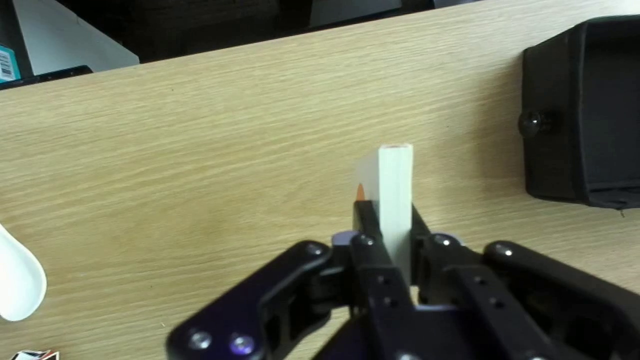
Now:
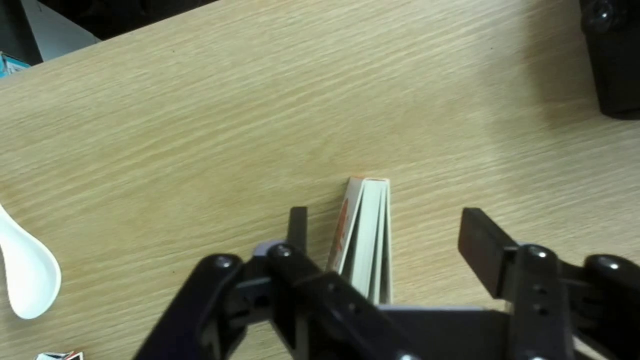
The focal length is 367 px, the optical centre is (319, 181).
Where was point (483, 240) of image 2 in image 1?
on the gripper
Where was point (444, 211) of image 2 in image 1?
hidden
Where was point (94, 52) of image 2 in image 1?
[96, 80]
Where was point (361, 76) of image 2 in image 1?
[337, 135]
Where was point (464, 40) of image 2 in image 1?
[427, 117]
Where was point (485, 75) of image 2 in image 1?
[439, 148]
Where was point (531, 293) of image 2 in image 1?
on the gripper
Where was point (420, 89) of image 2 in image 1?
hidden
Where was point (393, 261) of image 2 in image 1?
hidden
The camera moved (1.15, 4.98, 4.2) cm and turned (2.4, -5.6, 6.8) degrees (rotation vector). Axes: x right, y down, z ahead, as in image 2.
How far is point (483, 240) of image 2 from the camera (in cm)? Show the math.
In image 1: it moves with the camera, so can't triangulate
Depth by eye ≈ 14.4 cm
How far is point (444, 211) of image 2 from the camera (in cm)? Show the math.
In image 1: hidden, so can't triangulate
Depth by eye ≈ 28.0 cm
